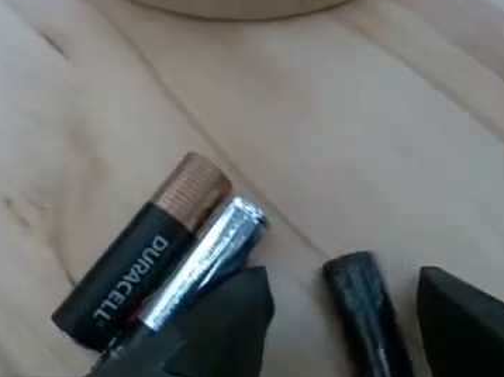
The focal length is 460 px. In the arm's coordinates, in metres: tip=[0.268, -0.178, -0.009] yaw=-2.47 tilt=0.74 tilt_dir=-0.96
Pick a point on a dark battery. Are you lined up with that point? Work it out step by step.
Dark battery: at (363, 328)
Going straight down, the gripper lands at: (338, 287)
Error right in the picture ≈ 0.005 m
Error up in the picture ≈ -0.010 m
Picture right, in the arm's axes = (cos(yaw), sin(yaw)) = (cos(-2.47), sin(-2.47)) = (-0.783, -0.622)
Picture up, in the arm's axes = (-sin(yaw), cos(yaw)) = (0.622, -0.783)
Move = error right × picture right + error up × picture up = 0.005 × (-0.783, -0.622) + (-0.010) × (0.622, -0.783) = (-0.010, 0.005) m
Target = tip + move = (0.268, -0.178) + (-0.010, 0.005) = (0.258, -0.173) m
Distance to move = √((-0.010)² + 0.005²) = 0.011 m
Lined up (within 0.02 m)? 0.011 < 0.02, so yes
